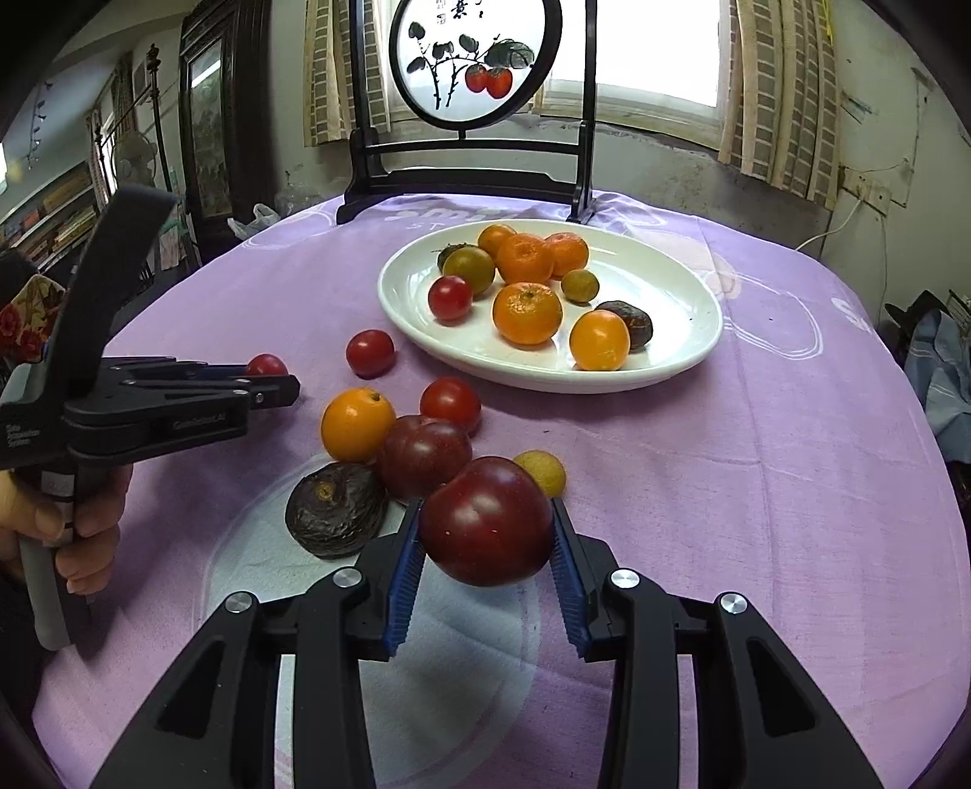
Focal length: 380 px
Q: Grasp planning: width of the dark plum in inches? Return JSON.
A: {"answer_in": 1.5}
Q: In this picture, how far from the camera is the orange in inches? Return JSON.
A: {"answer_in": 6.3}
Q: Estimate how far from the lens the black screen is. (in inches) Return JSON.
A: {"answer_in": 17.8}
Q: So which is further, the wrinkled dark fruit or the dark plum? Return JSON.
A: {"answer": "wrinkled dark fruit"}
